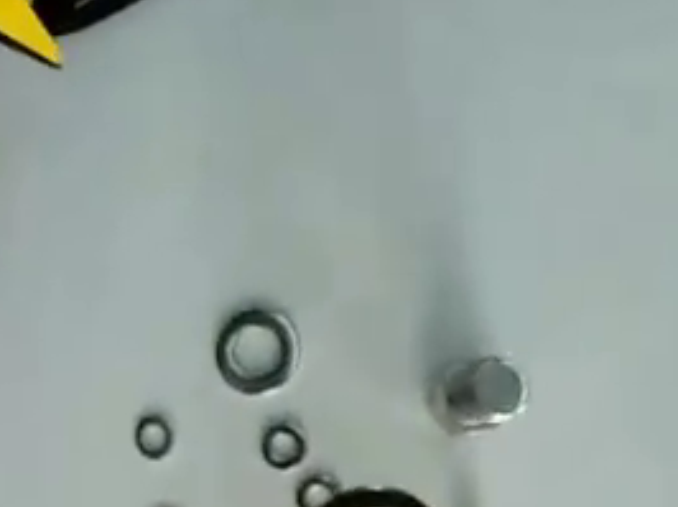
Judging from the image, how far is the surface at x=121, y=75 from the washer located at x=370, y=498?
About 25.4 centimetres

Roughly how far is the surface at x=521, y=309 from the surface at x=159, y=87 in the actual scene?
About 20.8 centimetres

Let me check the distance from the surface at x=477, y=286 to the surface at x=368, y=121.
About 9.2 centimetres

